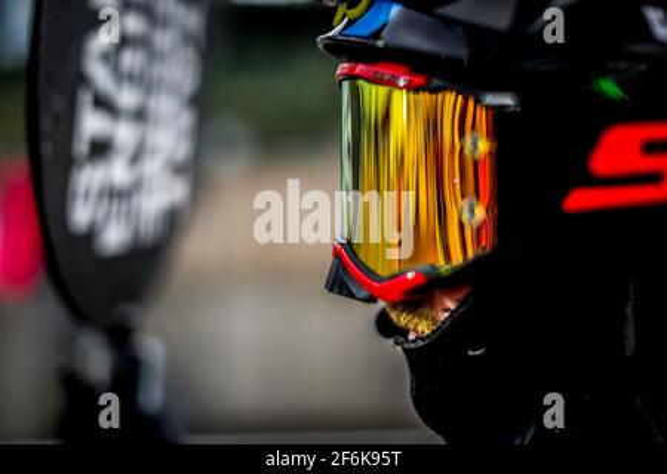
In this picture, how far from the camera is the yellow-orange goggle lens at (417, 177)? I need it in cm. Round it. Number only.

83

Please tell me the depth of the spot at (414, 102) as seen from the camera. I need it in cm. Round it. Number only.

82

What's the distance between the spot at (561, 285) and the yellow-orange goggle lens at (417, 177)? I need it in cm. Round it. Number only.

9

